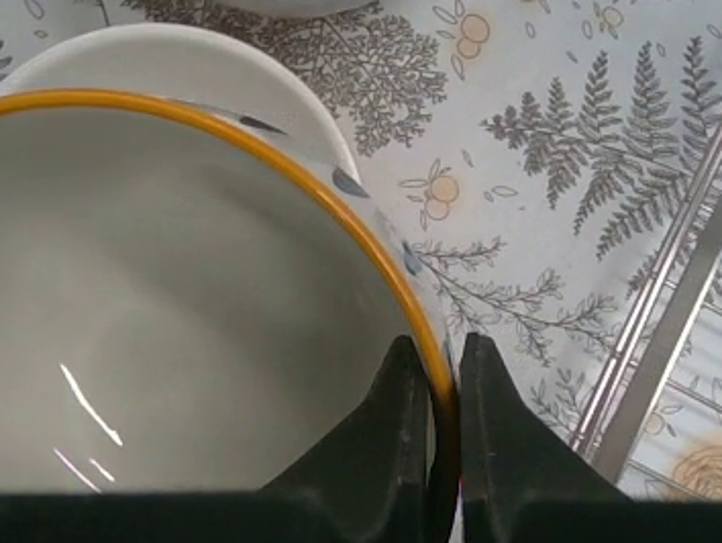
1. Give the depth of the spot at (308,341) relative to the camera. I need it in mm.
166 mm.
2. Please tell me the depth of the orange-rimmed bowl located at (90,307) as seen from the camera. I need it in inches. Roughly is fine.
7 in.
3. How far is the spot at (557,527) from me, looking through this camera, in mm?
33 mm.
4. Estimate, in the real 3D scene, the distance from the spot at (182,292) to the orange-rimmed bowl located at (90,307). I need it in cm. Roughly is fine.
2 cm.
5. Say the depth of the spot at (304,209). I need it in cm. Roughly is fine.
15 cm.
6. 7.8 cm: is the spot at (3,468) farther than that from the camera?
Yes.
